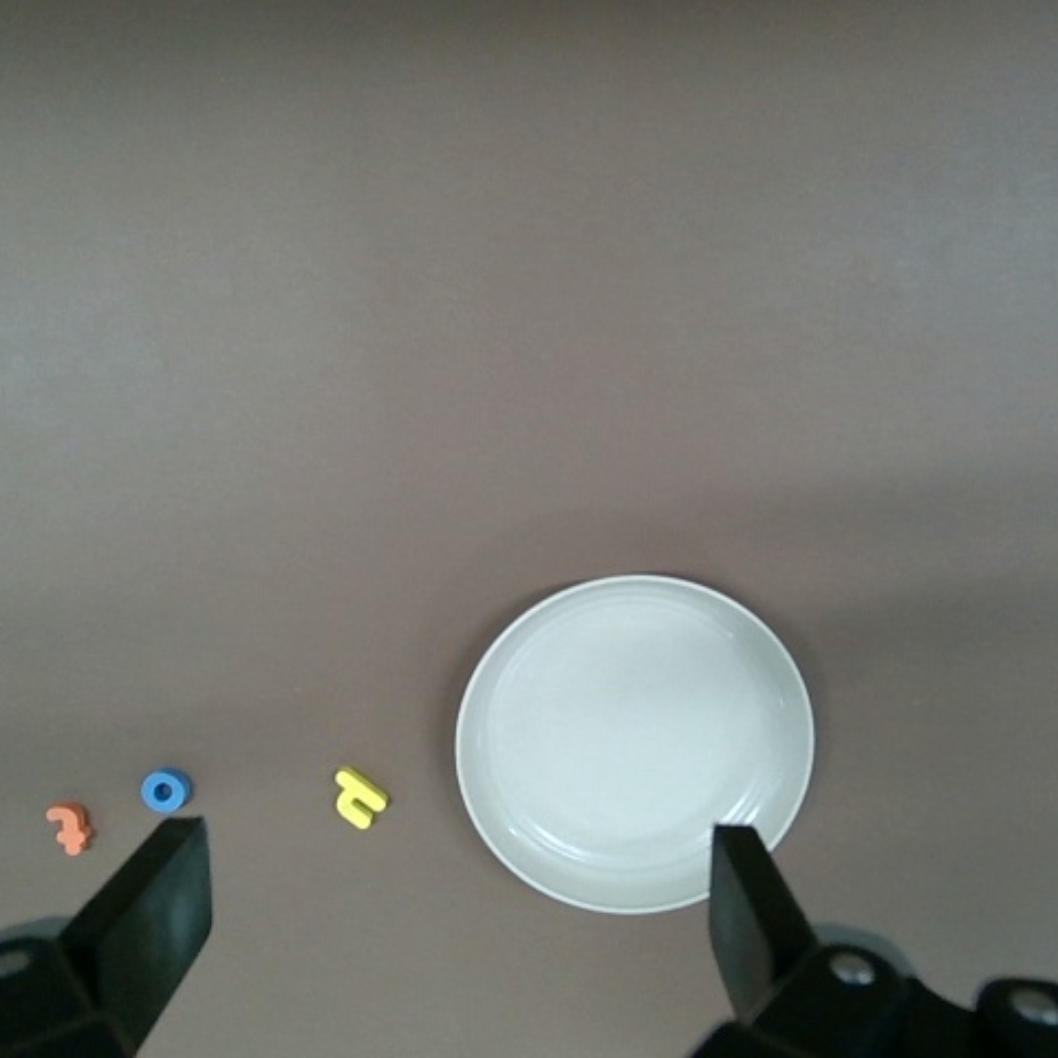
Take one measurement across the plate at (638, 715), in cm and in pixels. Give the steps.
Physical size ≈ 19.8 cm
Edge pixels: (492, 847), (774, 635)
Size in pixels = √((774 - 492)² + (847 - 635)²) = 353 px
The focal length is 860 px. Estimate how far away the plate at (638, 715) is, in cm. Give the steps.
Depth = focal length × physical size / size in pixels = 860 × 19.8 / 353 = 48.2 cm
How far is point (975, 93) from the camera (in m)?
0.438
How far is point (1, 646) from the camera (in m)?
0.484
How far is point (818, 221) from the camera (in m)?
0.448
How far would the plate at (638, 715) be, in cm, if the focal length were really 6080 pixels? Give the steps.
Depth = focal length × physical size / size in pixels = 6080 × 19.8 / 353 = 341.0 cm
